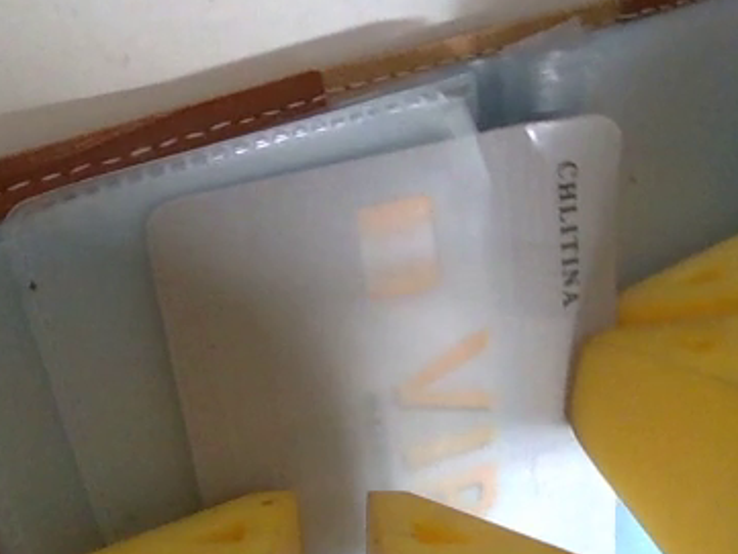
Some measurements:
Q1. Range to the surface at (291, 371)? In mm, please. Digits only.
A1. 89

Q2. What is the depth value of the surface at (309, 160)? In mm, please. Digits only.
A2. 84

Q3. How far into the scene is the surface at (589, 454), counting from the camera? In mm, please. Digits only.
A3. 104

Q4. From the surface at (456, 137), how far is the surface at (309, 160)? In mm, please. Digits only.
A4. 17

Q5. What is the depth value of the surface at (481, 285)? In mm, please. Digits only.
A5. 95

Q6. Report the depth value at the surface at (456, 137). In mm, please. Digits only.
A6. 88

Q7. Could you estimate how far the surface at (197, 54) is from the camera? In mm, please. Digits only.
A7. 83

